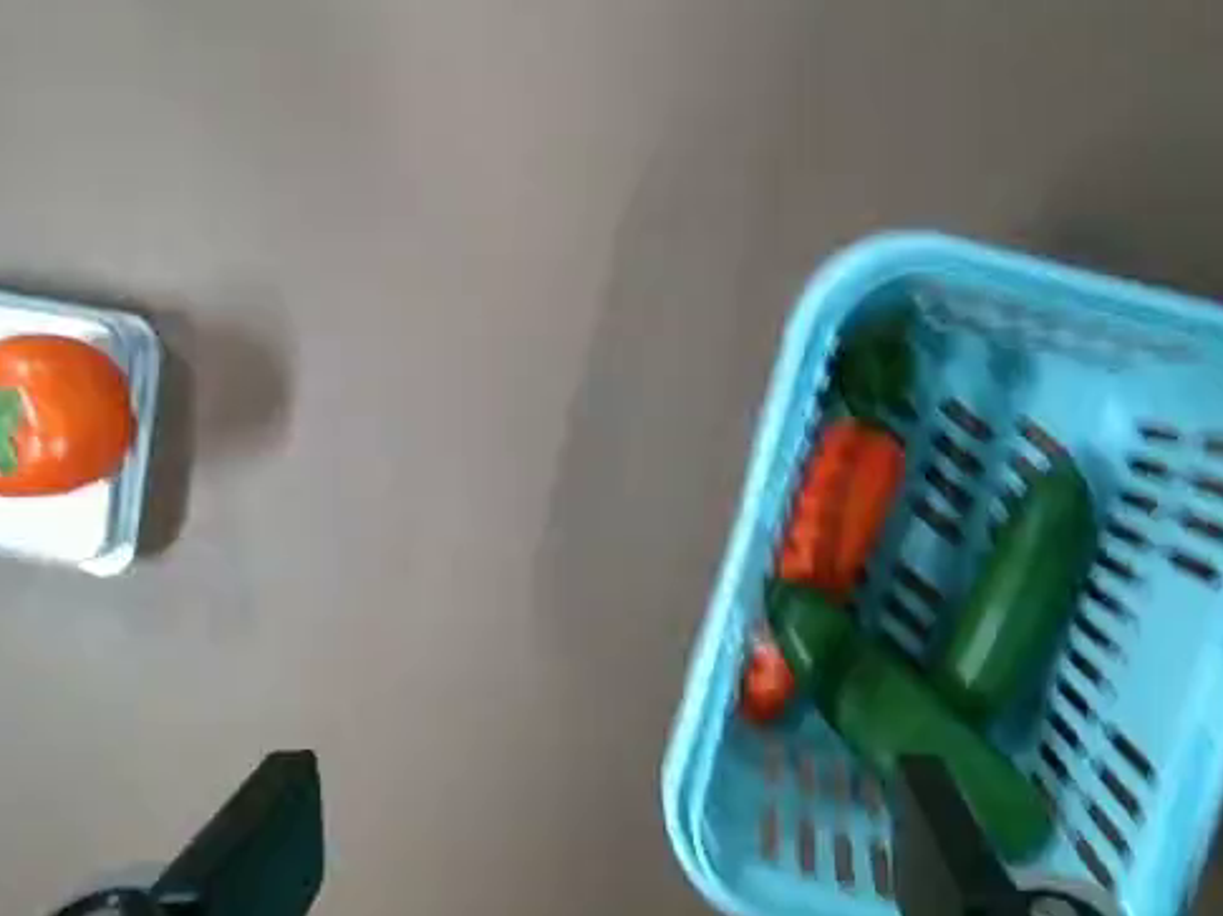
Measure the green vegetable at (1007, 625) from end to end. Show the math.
Real span ≈ 13.0 cm
Opposite edges: (963, 716), (1081, 479)
Apparent span = √((1081 − 963)² + (716 − 479)²) = 265 px
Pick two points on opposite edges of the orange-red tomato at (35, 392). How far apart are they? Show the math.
Real span ≈ 7.7 cm
Opposite edges: (35, 336), (35, 493)
Apparent span = 493 − 336 = 157 px
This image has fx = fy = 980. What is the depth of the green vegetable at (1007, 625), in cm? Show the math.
Depth = focal length × real span ÷ apparent span = 980 × 13.0 ÷ 265 = 48.1 cm
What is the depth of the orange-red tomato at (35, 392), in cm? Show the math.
Depth = focal length × real span ÷ apparent span = 980 × 7.7 ÷ 157 = 48.1 cm
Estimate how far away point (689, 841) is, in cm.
38.3
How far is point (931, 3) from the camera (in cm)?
49.9
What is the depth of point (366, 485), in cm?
55.2
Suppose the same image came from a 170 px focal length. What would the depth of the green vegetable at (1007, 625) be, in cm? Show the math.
Depth = focal length × real span ÷ apparent span = 170 × 13.0 ÷ 265 = 8.3 cm
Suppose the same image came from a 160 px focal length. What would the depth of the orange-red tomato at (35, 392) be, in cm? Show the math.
Depth = focal length × real span ÷ apparent span = 160 × 7.7 ÷ 157 = 7.8 cm
